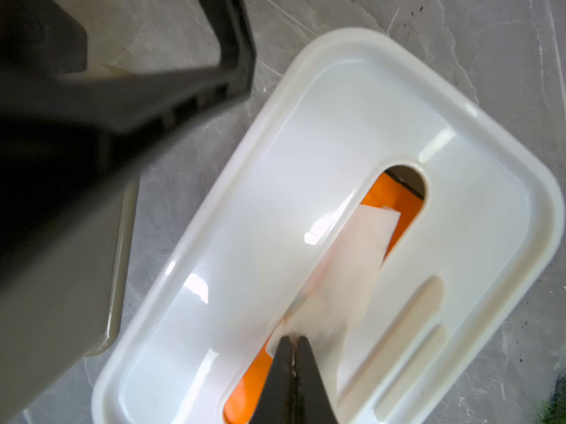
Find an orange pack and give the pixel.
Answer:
[397,198]

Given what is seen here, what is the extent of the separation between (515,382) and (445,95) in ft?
0.99

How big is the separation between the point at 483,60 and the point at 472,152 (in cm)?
16.2

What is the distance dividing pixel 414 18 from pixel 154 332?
268 millimetres

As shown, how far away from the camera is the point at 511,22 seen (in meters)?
0.20

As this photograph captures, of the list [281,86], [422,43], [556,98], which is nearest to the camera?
[281,86]

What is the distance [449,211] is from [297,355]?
91 mm

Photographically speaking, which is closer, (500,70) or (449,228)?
(449,228)

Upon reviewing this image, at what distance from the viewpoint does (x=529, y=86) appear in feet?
0.68

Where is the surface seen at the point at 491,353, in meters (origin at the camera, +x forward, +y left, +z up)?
(0.228, -0.206, -0.130)

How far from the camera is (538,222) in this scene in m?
0.10

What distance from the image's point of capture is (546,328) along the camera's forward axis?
0.23 m

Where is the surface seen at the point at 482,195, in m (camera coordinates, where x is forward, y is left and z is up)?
(0.107, -0.092, 0.007)

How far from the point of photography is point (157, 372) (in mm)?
113

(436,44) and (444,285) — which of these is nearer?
(444,285)

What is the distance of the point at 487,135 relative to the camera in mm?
98

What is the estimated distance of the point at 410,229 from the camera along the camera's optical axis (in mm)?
111

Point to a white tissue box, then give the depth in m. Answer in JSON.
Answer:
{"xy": [310, 146], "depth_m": 0.101}

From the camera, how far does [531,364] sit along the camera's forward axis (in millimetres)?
236
